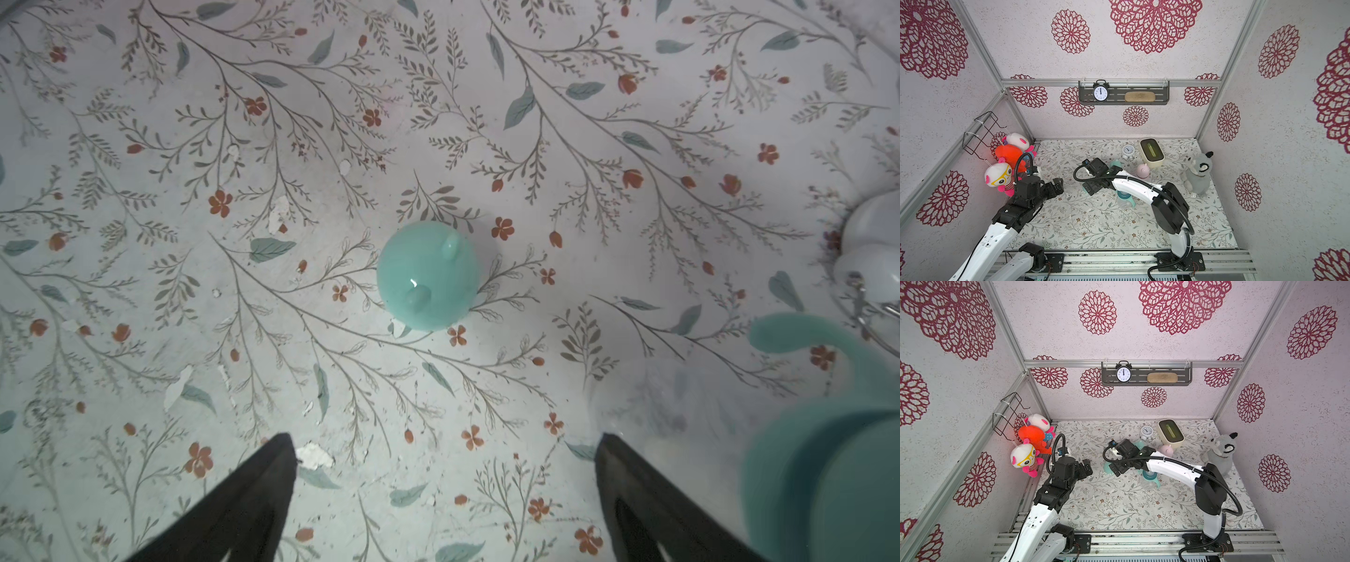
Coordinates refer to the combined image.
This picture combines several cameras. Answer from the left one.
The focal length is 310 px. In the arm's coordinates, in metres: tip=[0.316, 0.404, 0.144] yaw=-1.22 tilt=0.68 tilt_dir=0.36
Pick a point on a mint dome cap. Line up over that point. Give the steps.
Mint dome cap: at (427, 276)
Spot straight below the gripper: (448, 397)
Error right in the picture ~ -0.013 m
Error up in the picture ~ 0.066 m
Picture right, in the arm's axes = (cos(yaw), sin(yaw)) = (cos(-1.22), sin(-1.22)) = (0.344, -0.939)
Picture up, in the arm's axes = (-sin(yaw), cos(yaw)) = (0.939, 0.344)
Move = error right * picture right + error up * picture up = -0.013 * (0.344, -0.939) + 0.066 * (0.939, 0.344) = (0.058, 0.035) m
New position = tip + move = (0.316, 0.404) + (0.058, 0.035) = (0.374, 0.439) m
Distance to move = sqrt(0.058**2 + 0.035**2) = 0.068 m
Lined up already (within 0.02 m)? 0.068 >= 0.02, so no
